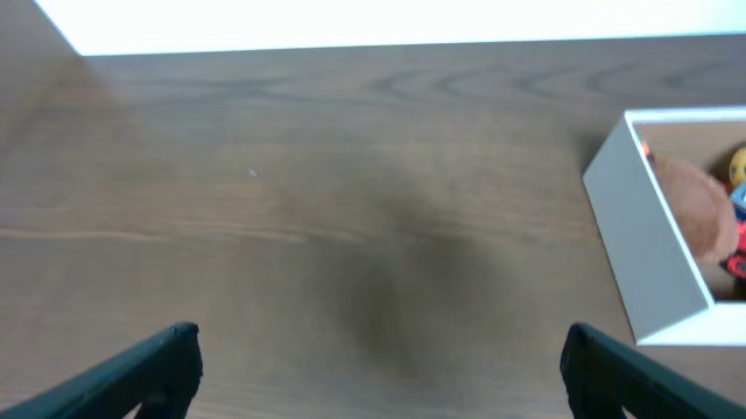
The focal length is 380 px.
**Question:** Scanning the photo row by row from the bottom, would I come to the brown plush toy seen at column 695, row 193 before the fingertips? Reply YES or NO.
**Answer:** NO

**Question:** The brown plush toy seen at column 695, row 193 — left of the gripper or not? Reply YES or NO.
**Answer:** NO

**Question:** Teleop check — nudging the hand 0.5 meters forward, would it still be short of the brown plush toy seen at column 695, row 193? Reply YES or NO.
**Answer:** NO

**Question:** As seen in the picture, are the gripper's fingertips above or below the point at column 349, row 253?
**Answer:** below

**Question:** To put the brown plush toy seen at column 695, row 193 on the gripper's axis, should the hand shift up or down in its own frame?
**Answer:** down

